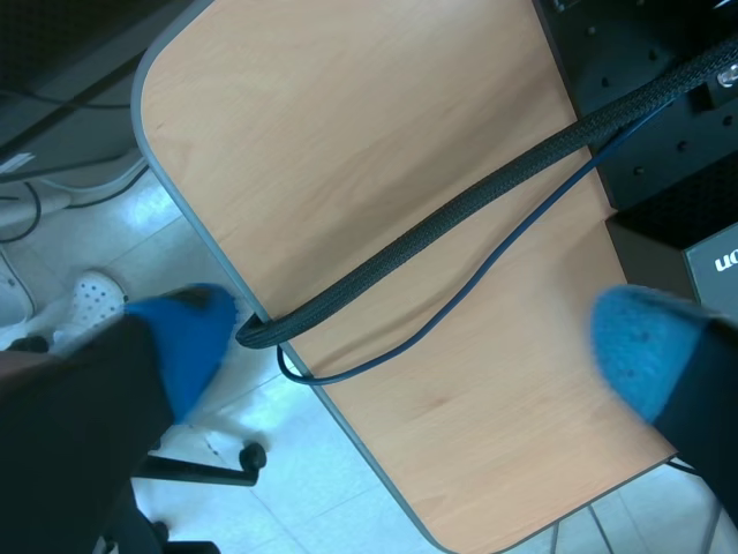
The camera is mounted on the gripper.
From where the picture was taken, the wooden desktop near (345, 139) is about 10.9 in away.
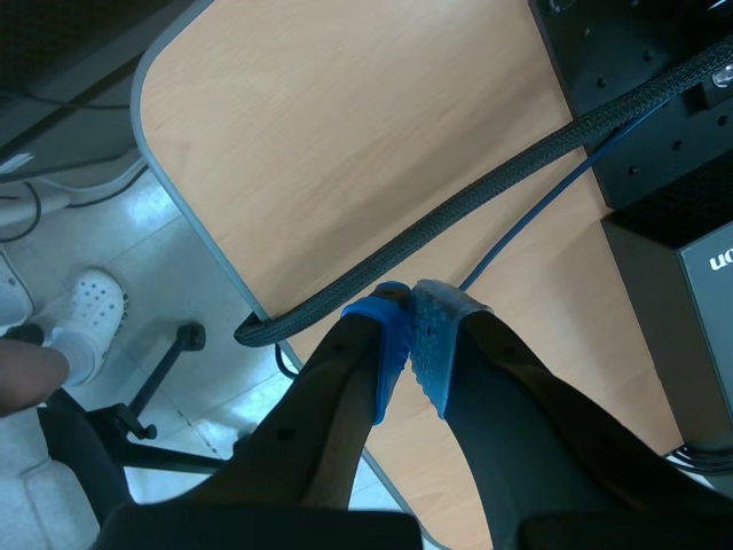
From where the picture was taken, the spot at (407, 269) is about 12.1 in away.
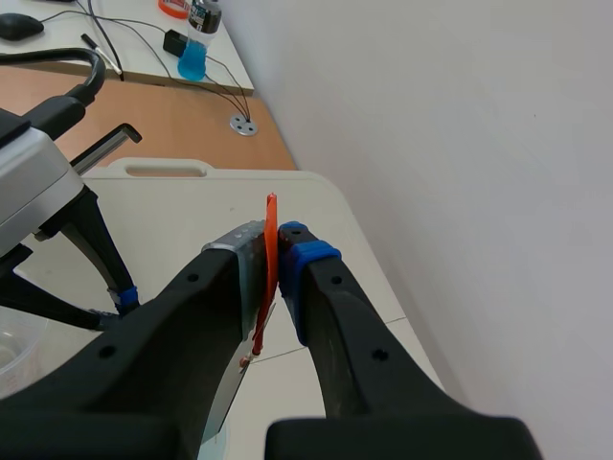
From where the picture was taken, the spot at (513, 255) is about 21.3 in away.
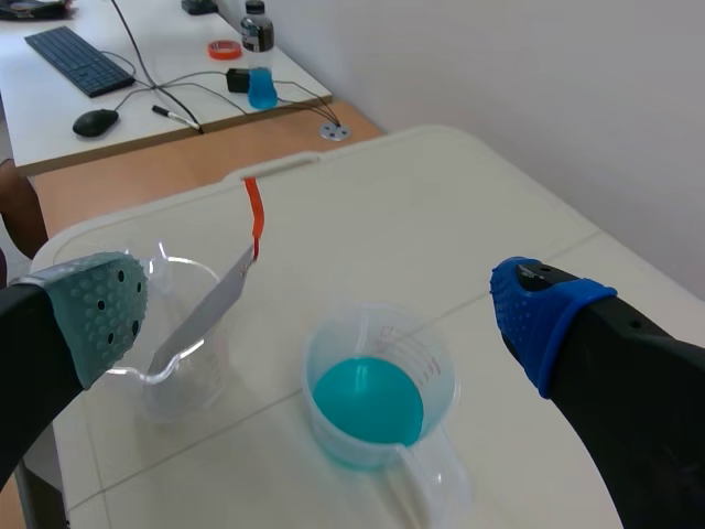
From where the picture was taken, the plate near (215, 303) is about 9.9 in away.
